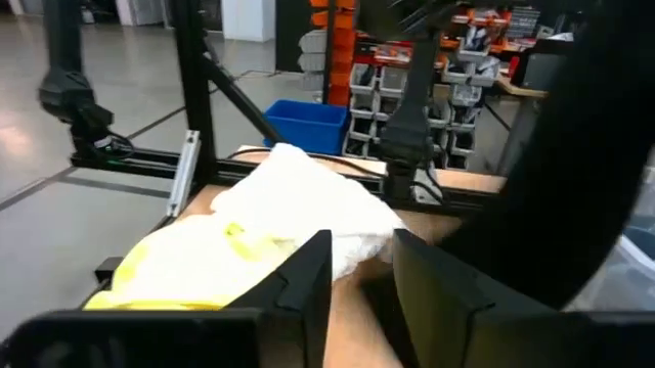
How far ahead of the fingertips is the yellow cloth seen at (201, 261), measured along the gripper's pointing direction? Approx. 22.2 centimetres.
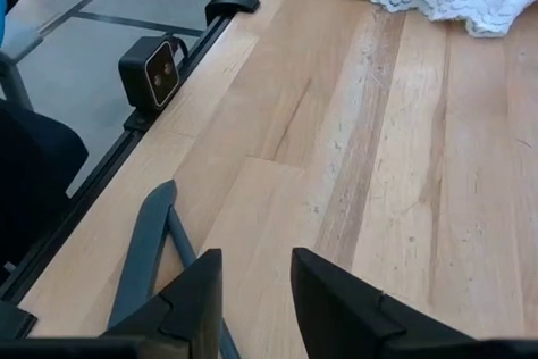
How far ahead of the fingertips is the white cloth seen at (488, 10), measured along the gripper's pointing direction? Approx. 31.3 centimetres.
